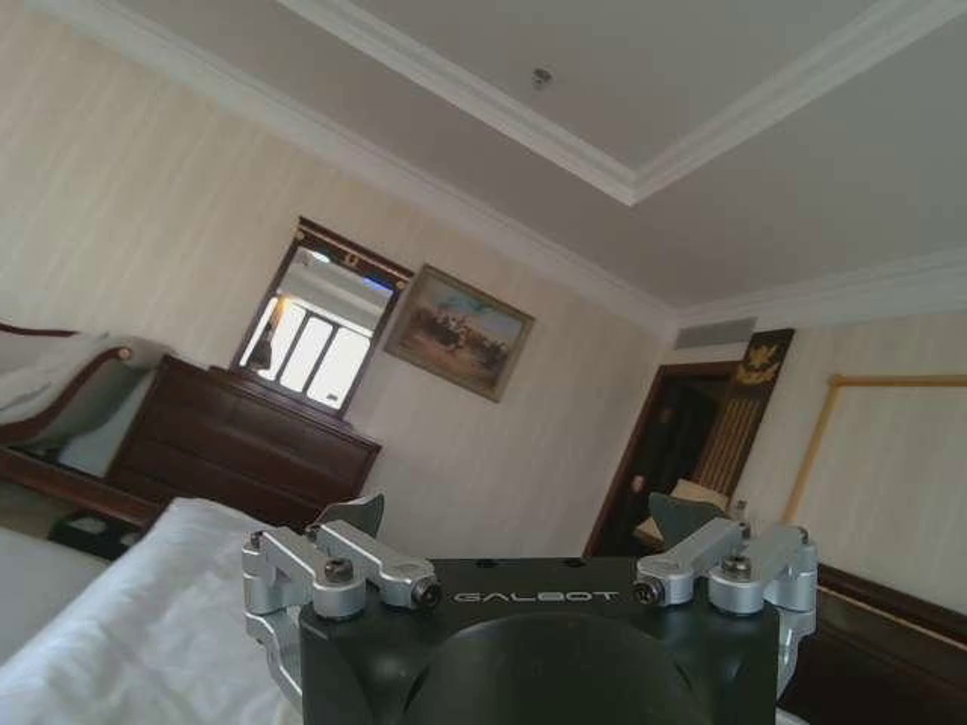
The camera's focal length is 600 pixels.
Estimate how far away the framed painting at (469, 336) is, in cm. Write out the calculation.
Physical size ≈ 81.2 cm
Endpoints: (401, 306), (517, 358)
Size in the image = √((517 − 401)² + (358 − 306)²) = 127 px
Depth = focal length × physical size / size in the image = 600 × 81.2 / 127 = 383.6 cm
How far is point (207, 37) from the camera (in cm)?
312.3
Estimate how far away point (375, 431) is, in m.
3.626
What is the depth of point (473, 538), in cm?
377.0
